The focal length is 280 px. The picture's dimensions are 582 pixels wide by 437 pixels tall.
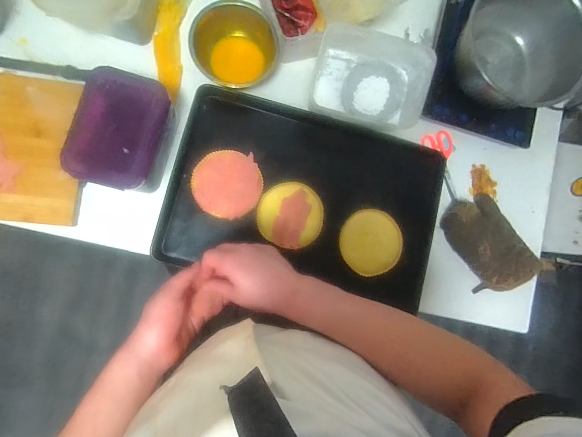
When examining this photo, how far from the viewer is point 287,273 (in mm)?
376

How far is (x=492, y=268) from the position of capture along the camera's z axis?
65.1 centimetres

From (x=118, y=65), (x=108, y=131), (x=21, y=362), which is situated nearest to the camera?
(x=108, y=131)

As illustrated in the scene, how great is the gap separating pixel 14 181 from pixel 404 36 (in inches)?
36.78

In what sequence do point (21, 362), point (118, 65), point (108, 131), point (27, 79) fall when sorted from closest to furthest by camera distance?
1. point (108, 131)
2. point (27, 79)
3. point (118, 65)
4. point (21, 362)

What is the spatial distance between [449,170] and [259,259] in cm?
57.0

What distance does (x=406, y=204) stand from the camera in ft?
2.131

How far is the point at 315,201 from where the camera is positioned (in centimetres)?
63.1

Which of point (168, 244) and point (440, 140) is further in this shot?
point (440, 140)

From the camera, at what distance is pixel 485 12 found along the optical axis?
617mm

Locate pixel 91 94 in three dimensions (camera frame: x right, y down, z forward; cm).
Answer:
(-36.3, -22.4, 50.6)

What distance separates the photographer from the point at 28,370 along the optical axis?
1424 millimetres

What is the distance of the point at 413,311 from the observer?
2.047 feet

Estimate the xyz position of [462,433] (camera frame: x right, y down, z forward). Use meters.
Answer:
(0.193, 0.242, 0.314)

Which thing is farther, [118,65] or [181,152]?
[118,65]

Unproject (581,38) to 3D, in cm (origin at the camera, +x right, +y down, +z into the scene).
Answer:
(57.8, -35.7, 55.3)

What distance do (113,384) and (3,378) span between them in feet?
5.809

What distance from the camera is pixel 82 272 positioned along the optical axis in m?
1.460

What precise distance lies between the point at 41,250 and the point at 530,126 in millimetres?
2040

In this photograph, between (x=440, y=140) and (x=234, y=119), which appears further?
(x=440, y=140)

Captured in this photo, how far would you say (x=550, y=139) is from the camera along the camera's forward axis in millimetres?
716

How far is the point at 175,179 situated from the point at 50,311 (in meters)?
1.422

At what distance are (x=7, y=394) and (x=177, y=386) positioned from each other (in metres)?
1.868
